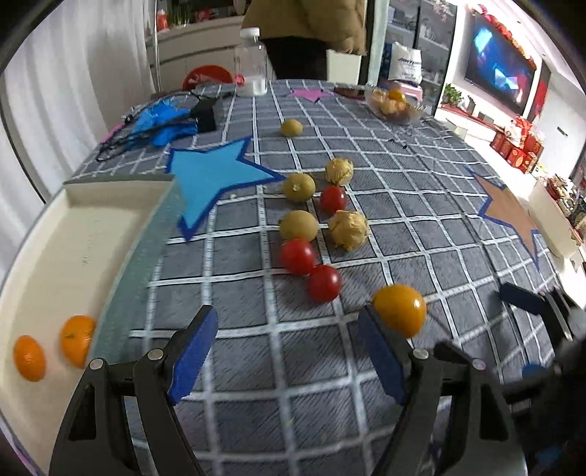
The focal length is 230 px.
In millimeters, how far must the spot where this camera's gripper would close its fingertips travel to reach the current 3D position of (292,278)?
25

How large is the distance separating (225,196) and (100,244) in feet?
0.436

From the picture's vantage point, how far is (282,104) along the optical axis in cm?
35.4

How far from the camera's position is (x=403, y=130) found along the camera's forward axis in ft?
1.035

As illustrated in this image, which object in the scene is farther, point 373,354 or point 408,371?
point 373,354

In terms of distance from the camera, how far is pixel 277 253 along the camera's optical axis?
16.1 cm

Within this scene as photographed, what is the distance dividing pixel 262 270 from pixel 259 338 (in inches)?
1.87

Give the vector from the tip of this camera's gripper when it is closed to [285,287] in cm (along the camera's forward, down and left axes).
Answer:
(1.5, -1.0, 0.1)

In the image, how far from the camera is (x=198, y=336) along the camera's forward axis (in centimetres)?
8.5

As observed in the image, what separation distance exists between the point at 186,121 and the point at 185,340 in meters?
0.300

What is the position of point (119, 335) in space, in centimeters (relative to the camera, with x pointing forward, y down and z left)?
(10.6, 5.4, 10.6)

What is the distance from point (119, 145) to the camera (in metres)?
0.269

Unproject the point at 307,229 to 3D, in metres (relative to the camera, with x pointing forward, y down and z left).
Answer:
(0.153, -0.014, -0.014)

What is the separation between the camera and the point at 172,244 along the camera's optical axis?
166 millimetres

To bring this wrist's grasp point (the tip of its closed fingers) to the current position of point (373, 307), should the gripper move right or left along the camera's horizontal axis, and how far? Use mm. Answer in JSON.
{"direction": "right", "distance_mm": 43}

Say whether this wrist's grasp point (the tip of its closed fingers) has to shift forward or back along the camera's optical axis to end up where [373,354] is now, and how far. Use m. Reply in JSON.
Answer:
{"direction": "back", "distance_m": 0.042}

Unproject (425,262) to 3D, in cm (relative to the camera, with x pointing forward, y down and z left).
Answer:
(15.8, 1.0, -11.2)

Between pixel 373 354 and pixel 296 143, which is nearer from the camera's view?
pixel 373 354

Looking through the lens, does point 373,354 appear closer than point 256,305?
Yes

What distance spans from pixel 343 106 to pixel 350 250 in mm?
350

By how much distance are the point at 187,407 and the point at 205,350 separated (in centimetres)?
5.1

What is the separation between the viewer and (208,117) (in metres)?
0.265

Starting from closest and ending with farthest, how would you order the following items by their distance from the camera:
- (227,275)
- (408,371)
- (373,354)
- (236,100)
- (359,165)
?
(408,371) → (373,354) → (227,275) → (359,165) → (236,100)

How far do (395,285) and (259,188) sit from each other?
14.5cm

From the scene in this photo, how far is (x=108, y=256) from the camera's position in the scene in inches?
5.96

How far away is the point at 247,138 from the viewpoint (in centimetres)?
26.6

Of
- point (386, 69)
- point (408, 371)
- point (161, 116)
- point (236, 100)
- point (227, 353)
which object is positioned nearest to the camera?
point (408, 371)
